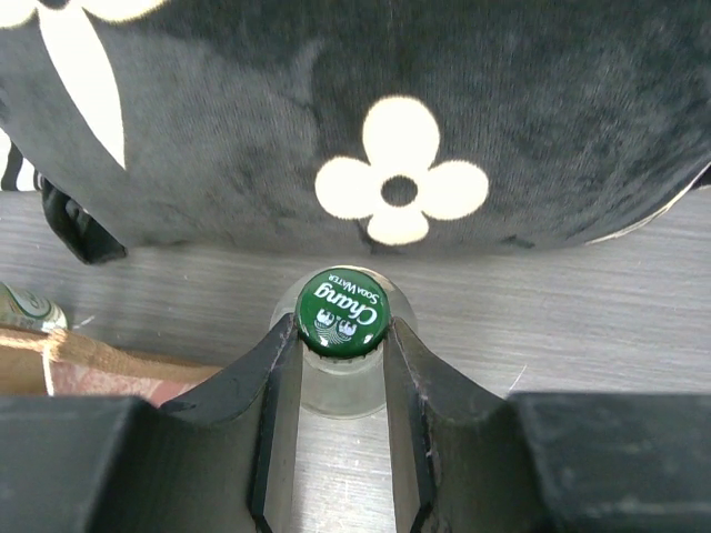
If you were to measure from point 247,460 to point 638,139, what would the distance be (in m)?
0.268

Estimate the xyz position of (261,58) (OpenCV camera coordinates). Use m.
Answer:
(-0.047, -0.113, 0.231)

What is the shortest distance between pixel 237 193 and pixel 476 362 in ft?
0.865

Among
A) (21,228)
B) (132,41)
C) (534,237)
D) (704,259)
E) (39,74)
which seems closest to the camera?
(132,41)

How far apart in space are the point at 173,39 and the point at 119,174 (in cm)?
10.6

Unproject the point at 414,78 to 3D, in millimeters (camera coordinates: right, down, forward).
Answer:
(33, -98, 221)

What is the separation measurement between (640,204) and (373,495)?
0.313m

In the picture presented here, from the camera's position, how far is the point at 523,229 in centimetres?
30.7

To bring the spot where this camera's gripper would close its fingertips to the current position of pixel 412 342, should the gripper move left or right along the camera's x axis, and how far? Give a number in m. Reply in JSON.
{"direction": "right", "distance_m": 0.018}

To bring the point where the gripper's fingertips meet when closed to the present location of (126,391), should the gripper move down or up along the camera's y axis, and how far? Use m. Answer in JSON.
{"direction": "down", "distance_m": 0.049}

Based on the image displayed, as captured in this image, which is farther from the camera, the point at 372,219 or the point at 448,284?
the point at 448,284

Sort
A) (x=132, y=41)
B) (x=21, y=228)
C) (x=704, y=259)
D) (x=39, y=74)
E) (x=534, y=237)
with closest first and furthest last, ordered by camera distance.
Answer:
(x=132, y=41)
(x=39, y=74)
(x=534, y=237)
(x=704, y=259)
(x=21, y=228)

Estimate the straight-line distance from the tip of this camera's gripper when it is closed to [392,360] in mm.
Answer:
43

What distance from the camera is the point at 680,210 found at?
0.440 metres

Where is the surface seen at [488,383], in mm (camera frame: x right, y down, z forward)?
(128, 103, 400)

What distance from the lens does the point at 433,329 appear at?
41.9 cm

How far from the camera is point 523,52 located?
0.681 ft

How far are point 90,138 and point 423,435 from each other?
298 mm

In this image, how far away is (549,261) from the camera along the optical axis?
43.3 cm

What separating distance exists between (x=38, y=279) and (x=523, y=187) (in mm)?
487

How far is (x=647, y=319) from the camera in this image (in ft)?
1.341

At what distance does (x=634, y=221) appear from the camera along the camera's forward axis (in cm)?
33.6

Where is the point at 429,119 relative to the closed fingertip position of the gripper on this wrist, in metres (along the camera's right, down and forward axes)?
(0.045, -0.099, 0.083)

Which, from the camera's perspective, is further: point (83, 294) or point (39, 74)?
point (83, 294)

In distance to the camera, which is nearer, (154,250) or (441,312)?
(441,312)

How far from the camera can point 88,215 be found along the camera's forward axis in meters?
0.459

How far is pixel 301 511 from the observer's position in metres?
0.378
